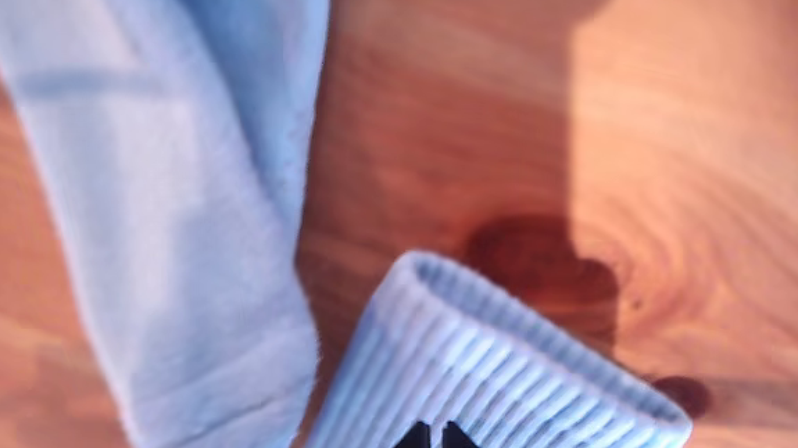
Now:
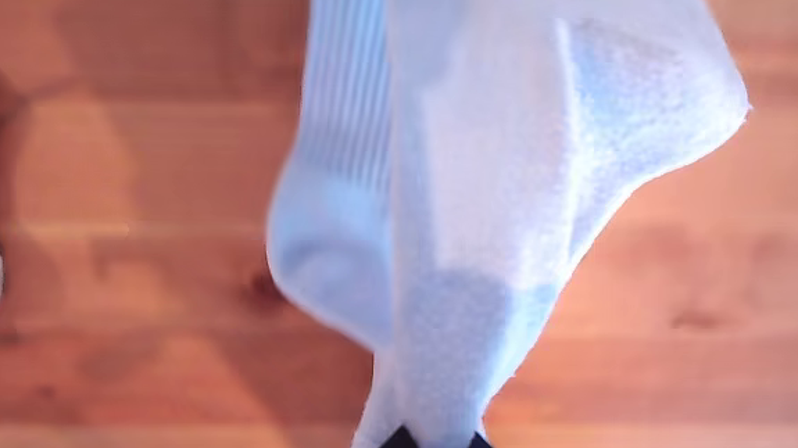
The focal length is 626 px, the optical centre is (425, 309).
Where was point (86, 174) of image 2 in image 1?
[22, 254]
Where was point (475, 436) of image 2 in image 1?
on the gripper
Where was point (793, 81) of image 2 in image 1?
out of view
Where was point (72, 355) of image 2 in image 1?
out of view
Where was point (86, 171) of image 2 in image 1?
[23, 250]
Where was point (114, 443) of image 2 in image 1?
out of view
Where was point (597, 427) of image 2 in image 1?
out of view
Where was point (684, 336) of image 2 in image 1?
out of view
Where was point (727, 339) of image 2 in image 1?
out of view
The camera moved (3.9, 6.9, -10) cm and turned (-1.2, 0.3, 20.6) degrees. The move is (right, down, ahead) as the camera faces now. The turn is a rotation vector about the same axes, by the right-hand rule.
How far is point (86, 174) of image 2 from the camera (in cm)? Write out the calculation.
In image 1: (22, 254)
Lens distortion: small
Corrected for the turn = (22, 254) rotated by (1.2, -0.3, -20.6) degrees = (22, 387)
Disparity in y = 387 - 174 = 213 px
Pixels from centre = 387 - 309 = 78 px
Depth = (focal length · move down - pixels from centre · move ahead) / disparity = (626 · 6.9 - 78 · (-10)) / 213 = (4319.4 - (-780)) / 213 = 5099.4 / 213 = 23.9 cm
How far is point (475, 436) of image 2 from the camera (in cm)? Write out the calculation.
In image 1: it moves with the camera, so can't triangulate
Depth by eye ≈ 12.1 cm
